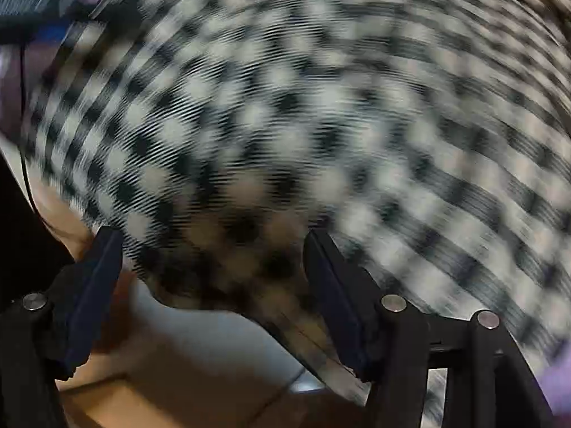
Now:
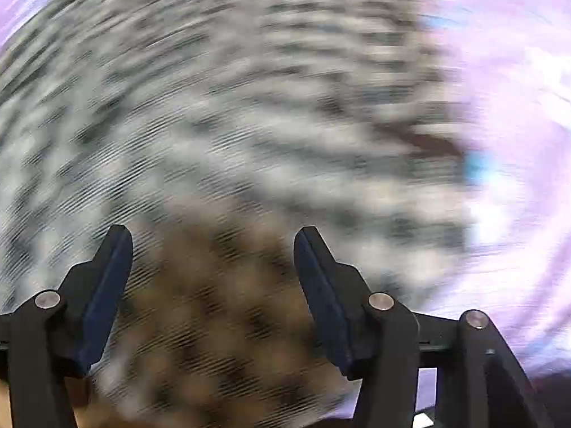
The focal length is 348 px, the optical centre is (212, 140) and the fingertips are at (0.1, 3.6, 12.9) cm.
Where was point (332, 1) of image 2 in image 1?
[522, 16]
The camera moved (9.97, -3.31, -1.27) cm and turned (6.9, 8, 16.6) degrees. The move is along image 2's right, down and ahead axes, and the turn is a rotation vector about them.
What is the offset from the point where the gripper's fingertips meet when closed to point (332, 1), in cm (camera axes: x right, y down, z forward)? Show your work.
Match in image 1: (522, 16)
Lens distortion: too large to triangulate
Estimated depth ≈ 25.7 cm
Right of the camera ≈ 9.9 cm
Down from the camera ≈ -11.4 cm
From the fingertips = (right, down, depth) − fingertips = (9.9, -11.4, 25.7) − (0.1, 3.6, 12.9) = (9.8, -15.0, 12.8) cm
If I closed now, would that point be between the fingertips? no
